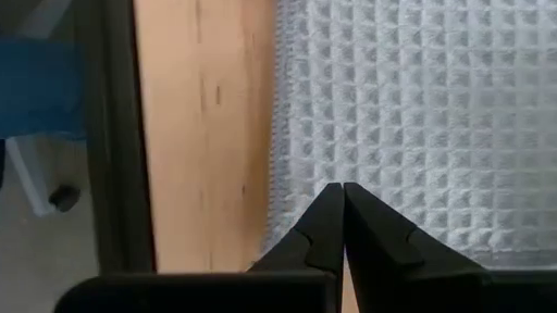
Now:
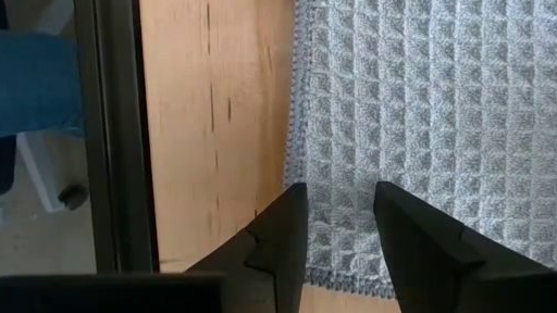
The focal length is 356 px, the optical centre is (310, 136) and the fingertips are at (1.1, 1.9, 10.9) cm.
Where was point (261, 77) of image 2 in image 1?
[247, 63]
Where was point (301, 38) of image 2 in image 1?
[283, 27]
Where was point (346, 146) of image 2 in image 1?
[326, 124]
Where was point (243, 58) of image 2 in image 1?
[230, 45]
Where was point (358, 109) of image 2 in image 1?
[336, 90]
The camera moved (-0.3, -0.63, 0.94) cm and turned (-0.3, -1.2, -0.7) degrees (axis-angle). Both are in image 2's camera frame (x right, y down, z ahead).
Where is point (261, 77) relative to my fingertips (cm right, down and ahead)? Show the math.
Same point in image 1: (247, 63)
Lens distortion: small
Corrected for the turn = (247, 63) rotated by (0.3, 1.2, 0.7) degrees = (256, 61)
Parallax in y = 61 − 77 = -16 px
Pixels from centre = 61 − 136 = -75 px
Depth = (focal length × move down − pixels from centre × move ahead) / parallax = (356 × (-0.63) − (-75) × 0.94) / (-16) = (-224.28 − (-70.5)) / (-16) = -153.78 / (-16) = 9.6 cm
Right of the camera = (x − centre x) × depth / focal length = (261 − 310) × 9.6 / 356 = -1.3 cm
Down from the camera = (y − centre y) × depth / focal length = (77 − 136) × 9.6 / 356 = -1.6 cm
Offset = (right, down, depth) − fingertips = (-1.3, -1.6, 9.6) − (1.1, 1.9, 10.9) = (-2.4, -3.5, -1.3) cm
Would closing now pinch that exact spot? no
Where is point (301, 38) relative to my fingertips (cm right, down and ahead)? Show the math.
Same point in image 1: (283, 27)
Lens distortion: small
Corrected for the turn = (283, 27) rotated by (0.3, 1.2, 0.7) degrees = (292, 25)
Parallax in y = 25 − 38 = -13 px
Pixels from centre = 25 − 136 = -111 px
Depth = (focal length × move down − pixels from centre × move ahead) / parallax = (356 × (-0.63) − (-111) × 0.94) / (-13) = (-224.28 − (-104.34)) / (-13) = -119.94 / (-13) = 9.2 cm
Right of the camera = (x − centre x) × depth / focal length = (301 − 310) × 9.2 / 356 = -0.2 cm
Down from the camera = (y − centre y) × depth / focal length = (38 − 136) × 9.2 / 356 = -2.5 cm
Offset = (right, down, depth) − fingertips = (-0.2, -2.5, 9.2) − (1.1, 1.9, 10.9) = (-1.3, -4.4, -1.7) cm
Would closing now pinch that exact spot? no
